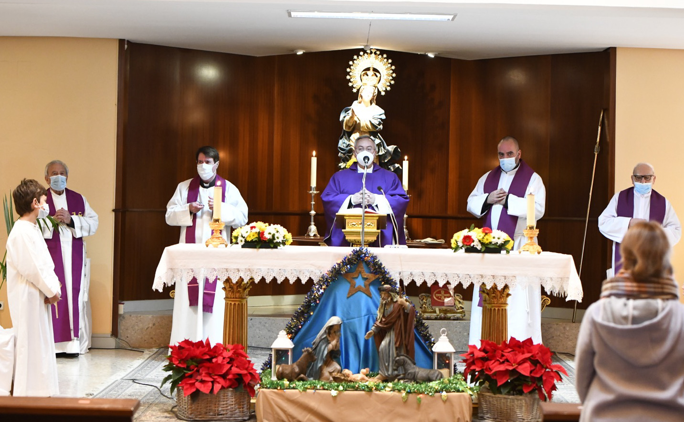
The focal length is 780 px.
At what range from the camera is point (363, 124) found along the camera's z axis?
8.62 meters

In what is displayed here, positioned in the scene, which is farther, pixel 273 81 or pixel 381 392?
pixel 273 81

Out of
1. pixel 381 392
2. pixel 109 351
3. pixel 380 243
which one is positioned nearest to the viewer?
pixel 381 392

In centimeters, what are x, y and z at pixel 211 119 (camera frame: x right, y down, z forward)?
(-151, -106, 909)

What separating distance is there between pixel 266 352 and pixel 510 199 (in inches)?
115

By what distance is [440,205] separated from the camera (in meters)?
9.30

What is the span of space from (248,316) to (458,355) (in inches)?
88.5

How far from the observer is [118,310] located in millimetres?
8336

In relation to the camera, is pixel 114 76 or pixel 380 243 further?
pixel 114 76

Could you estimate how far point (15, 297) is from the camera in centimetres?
538

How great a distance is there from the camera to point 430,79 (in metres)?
9.28

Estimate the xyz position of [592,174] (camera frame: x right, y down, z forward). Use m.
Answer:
(2.72, -0.40, 8.52)

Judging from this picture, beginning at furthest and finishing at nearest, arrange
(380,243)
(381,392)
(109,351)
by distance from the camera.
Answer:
(109,351)
(380,243)
(381,392)

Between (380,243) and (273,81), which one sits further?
(273,81)

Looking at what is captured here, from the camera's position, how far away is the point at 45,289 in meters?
5.34

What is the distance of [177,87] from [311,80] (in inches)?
62.0

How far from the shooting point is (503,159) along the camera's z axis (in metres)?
7.78

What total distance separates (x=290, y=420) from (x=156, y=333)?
3.55 m

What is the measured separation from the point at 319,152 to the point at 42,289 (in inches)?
180

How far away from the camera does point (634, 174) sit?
7648 mm

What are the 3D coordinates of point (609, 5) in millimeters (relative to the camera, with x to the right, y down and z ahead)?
(2323, -1787, 6805)

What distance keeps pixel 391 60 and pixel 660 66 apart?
2.89 m

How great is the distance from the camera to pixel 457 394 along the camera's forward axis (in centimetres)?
514
